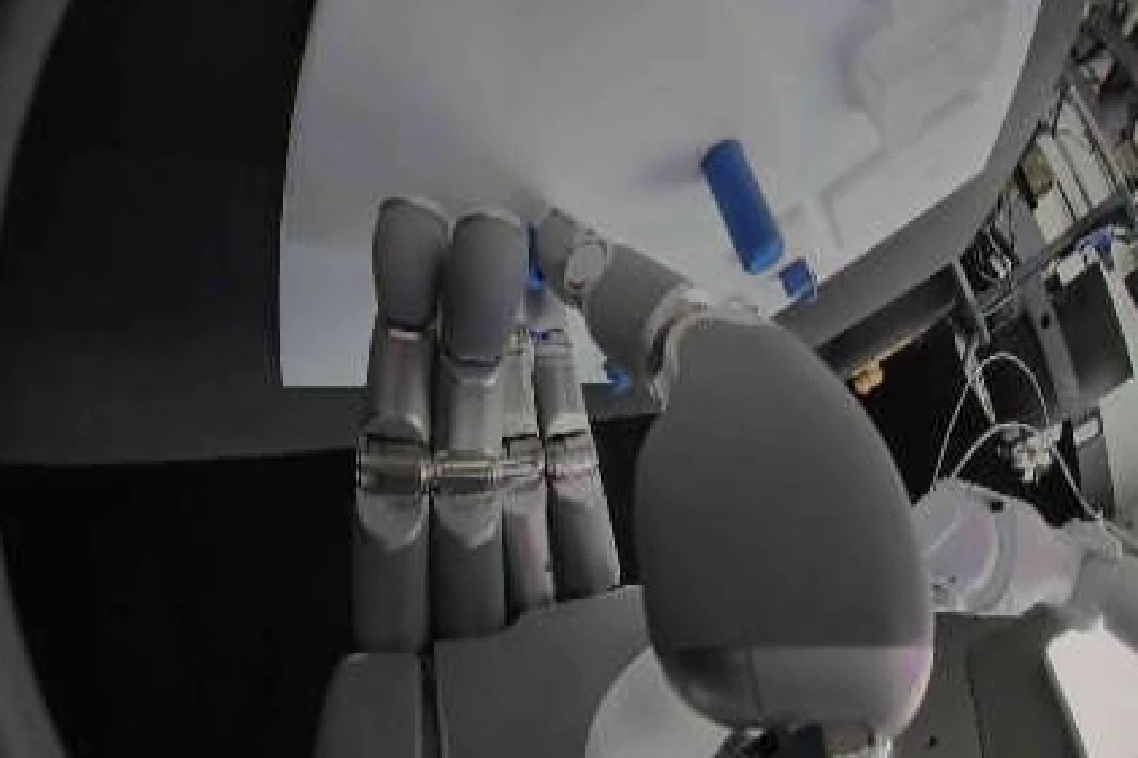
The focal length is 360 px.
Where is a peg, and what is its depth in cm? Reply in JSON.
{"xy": [742, 203], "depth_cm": 11.0}
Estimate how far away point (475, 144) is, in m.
0.089
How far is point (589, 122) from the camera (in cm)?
9.7
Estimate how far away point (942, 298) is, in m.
1.009
